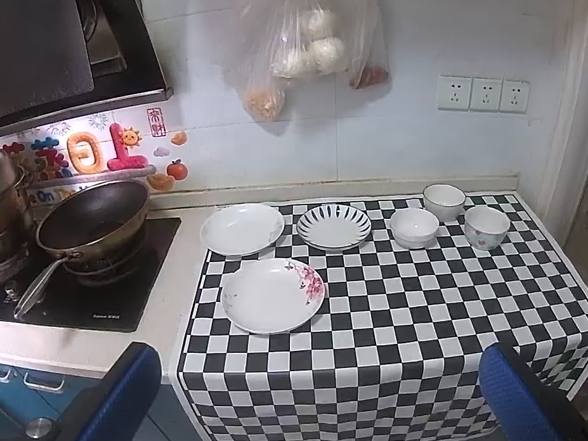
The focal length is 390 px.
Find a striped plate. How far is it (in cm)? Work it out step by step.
Position in the image: (333, 226)
Opposite edges: (296, 227), (370, 227)
Size in the image = 370 - 296 = 74 px
Physical size ≈ 18.3 cm
Depth = focal length * physical size / size in the image = 390 * 18.3 / 74 = 96.4 cm
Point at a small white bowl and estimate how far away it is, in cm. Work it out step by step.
Position in the image: (414, 226)
Opposite edges: (390, 228), (438, 228)
Size in the image = 438 - 390 = 48 px
Physical size ≈ 11.6 cm
Depth = focal length * physical size / size in the image = 390 * 11.6 / 48 = 94.2 cm
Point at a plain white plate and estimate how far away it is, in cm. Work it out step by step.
Position in the image: (243, 229)
Opposite edges: (201, 236), (283, 226)
Size in the image = sqrt((283 - 201)^2 + (236 - 226)^2) = 83 px
Physical size ≈ 21.1 cm
Depth = focal length * physical size / size in the image = 390 * 21.1 / 83 = 99.1 cm
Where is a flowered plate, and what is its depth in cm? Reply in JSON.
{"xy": [273, 296], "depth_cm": 79.1}
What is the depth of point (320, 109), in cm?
94.4
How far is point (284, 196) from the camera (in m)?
1.078
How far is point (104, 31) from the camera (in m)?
0.678
